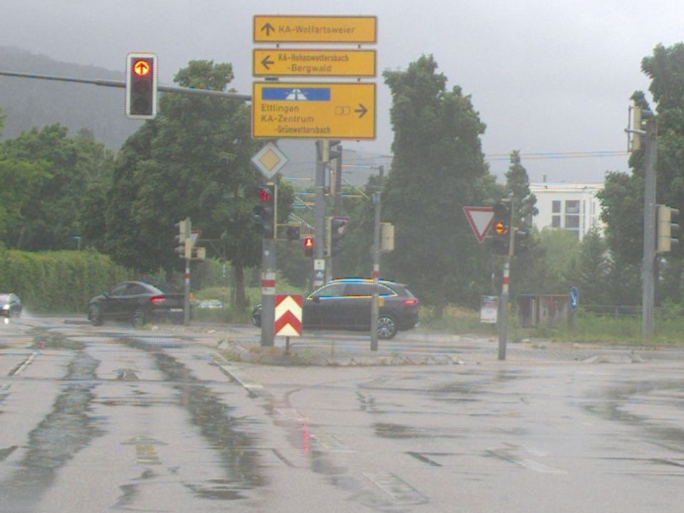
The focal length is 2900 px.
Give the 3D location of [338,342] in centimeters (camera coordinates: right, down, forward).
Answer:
(-7, 156, 5317)

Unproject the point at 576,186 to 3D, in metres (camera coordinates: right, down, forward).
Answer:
(4.84, -1.44, 59.98)

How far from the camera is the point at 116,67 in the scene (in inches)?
2367

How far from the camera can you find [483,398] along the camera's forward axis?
2369 inches

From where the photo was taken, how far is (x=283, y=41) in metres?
60.4

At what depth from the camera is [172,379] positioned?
6018cm

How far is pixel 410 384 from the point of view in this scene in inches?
2378

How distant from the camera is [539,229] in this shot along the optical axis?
2360 inches

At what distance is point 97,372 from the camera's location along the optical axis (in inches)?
2365

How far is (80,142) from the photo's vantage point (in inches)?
2364

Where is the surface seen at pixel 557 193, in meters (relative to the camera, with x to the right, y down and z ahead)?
(4.47, -1.31, 60.04)

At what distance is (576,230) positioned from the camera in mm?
59994
